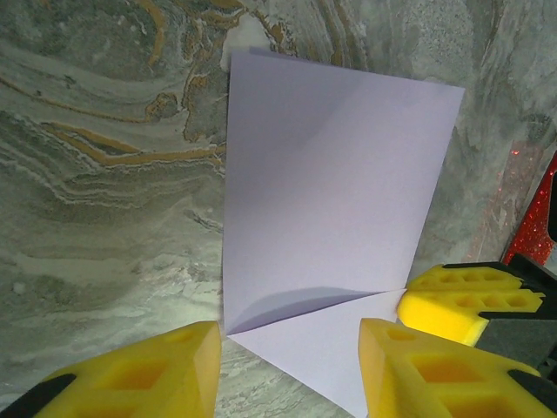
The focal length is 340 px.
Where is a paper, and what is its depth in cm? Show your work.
Pixel: (335, 192)
Endpoints: (262, 358), (349, 70)
Size in the image = √((349 - 262)² + (358 - 70)²) = 301 px
Actual size ≈ 12.9 cm
Distance from the camera = focal length × actual size / size in the image = 340 × 12.9 / 301 = 14.6 cm
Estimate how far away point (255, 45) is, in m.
0.107
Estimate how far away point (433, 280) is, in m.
0.188
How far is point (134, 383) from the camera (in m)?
0.070
